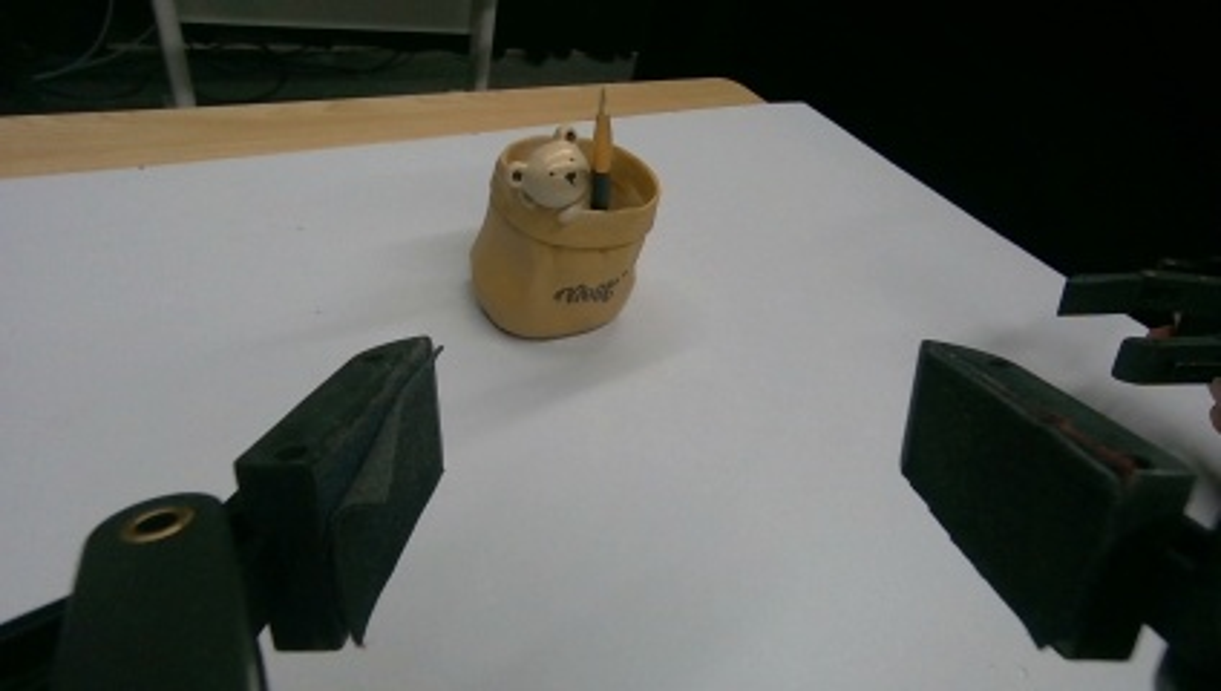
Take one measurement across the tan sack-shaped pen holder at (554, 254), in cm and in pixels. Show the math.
Physical size ≈ 7.2 cm
Edges: (489, 219), (635, 261)
Size in the image = √((635 - 489)² + (261 - 219)²) = 152 px
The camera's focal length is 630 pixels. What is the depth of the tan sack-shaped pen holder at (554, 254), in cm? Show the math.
Distance = focal length × physical size / size in the image = 630 × 7.2 / 152 = 29.8 cm
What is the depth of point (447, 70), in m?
2.083
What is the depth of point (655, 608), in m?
0.235
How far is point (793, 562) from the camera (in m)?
0.265
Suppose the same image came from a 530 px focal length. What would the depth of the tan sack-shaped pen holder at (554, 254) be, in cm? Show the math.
Distance = focal length × physical size / size in the image = 530 × 7.2 / 152 = 25.1 cm
